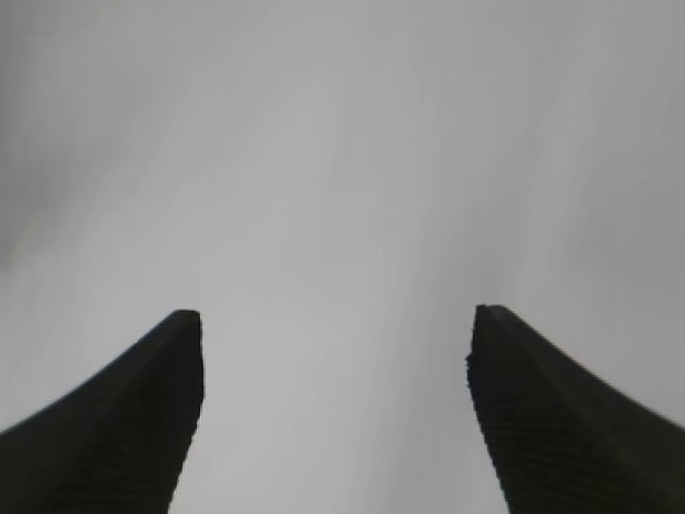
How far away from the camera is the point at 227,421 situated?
12.93 inches

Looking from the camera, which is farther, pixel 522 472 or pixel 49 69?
pixel 49 69

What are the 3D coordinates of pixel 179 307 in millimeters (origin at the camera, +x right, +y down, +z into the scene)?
(-104, 44, 329)

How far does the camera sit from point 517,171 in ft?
1.11

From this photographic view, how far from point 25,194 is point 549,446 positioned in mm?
343

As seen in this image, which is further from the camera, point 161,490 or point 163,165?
point 163,165

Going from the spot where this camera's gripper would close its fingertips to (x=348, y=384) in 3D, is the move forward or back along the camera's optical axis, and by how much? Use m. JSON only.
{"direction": "forward", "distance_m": 0.210}

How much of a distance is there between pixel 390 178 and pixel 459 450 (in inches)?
6.95

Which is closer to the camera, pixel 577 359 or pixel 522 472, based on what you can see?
pixel 522 472

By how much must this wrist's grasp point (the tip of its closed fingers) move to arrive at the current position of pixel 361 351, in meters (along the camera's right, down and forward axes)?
(0.011, 0.047, 0.211)

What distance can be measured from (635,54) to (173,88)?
298mm

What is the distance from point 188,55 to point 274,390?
0.718ft

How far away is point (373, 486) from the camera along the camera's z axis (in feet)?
1.08

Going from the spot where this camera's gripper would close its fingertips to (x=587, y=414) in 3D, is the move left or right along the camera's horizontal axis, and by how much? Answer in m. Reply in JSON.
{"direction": "right", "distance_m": 0.036}

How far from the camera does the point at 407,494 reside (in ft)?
1.08

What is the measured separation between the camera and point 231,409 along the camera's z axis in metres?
0.33

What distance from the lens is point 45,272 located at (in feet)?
1.08

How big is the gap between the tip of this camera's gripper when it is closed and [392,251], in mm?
216

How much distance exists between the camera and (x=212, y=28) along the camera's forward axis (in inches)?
13.27

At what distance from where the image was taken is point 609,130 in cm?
34.1

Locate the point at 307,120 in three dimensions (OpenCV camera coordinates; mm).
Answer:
(-24, -75, 336)

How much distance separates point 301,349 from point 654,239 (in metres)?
0.23

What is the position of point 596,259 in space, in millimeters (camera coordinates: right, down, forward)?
(160, 14, 336)

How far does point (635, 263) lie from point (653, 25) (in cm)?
15.6

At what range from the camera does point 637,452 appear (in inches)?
2.62
